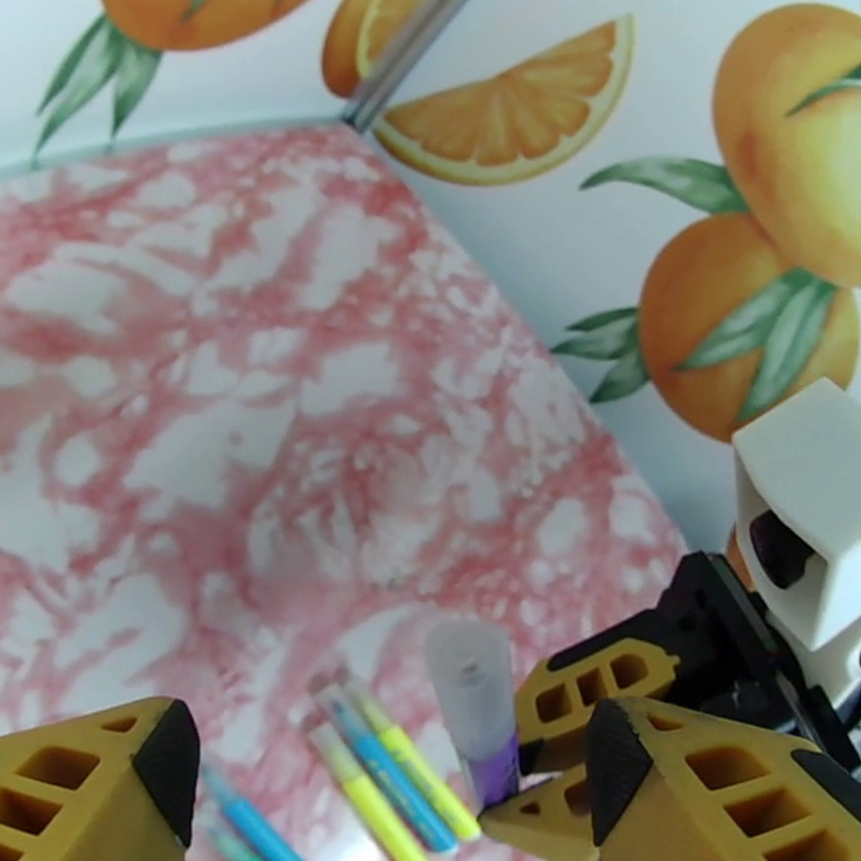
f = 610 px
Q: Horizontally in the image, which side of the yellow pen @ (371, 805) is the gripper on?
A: Right.
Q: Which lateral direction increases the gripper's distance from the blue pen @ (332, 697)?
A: Right.
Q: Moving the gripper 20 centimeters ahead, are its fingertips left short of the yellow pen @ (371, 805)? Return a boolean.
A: False
